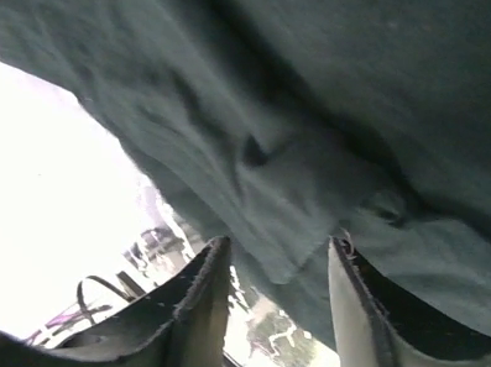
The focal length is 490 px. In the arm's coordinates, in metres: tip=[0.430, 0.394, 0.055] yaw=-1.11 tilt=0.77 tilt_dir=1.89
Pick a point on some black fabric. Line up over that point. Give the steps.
Black fabric: pixel (421, 67)
Spot straight below the gripper: (317, 214)
Offset right in the image ~ 0.019 m
Offset up in the image ~ 0.056 m
Image right, in the arm's axes = (cos(yaw), sin(yaw)) = (cos(-1.11), sin(-1.11)) = (0.445, -0.896)
Image up, in the arm's axes = (-sin(yaw), cos(yaw)) = (0.896, 0.445)
Move = offset right * image right + offset up * image up = 0.019 * (0.445, -0.896) + 0.056 * (0.896, 0.445) = (0.059, 0.008) m
New position = tip + move = (0.430, 0.394) + (0.059, 0.008) = (0.489, 0.402) m
Length of the move = sqrt(0.059**2 + 0.008**2) = 0.060 m
Already lined up (within 0.02 m)? 0.060 >= 0.02, so no
